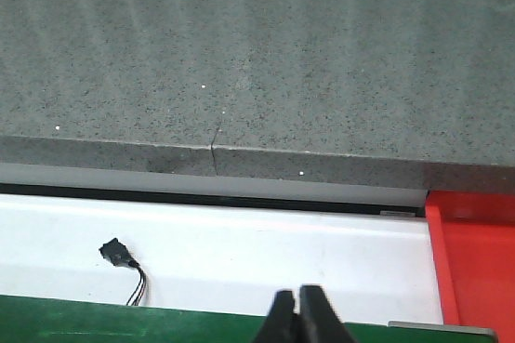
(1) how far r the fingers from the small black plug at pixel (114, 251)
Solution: 15.9 in
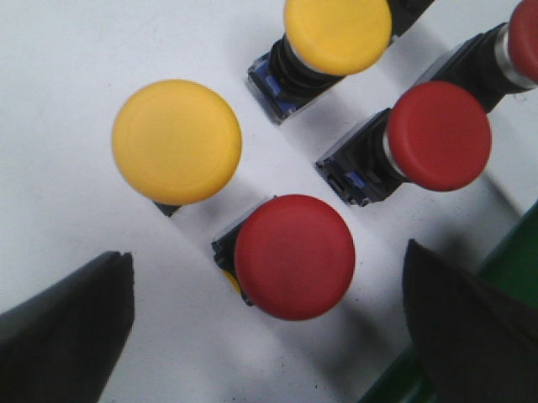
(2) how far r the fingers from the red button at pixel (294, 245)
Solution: 0.8 in
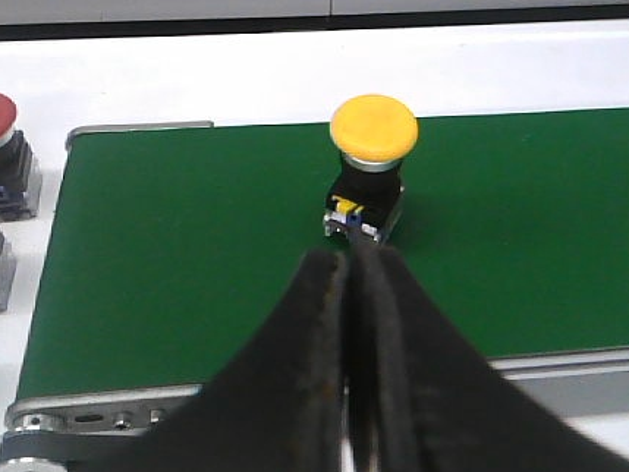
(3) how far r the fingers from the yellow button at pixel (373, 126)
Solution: 7.9 in
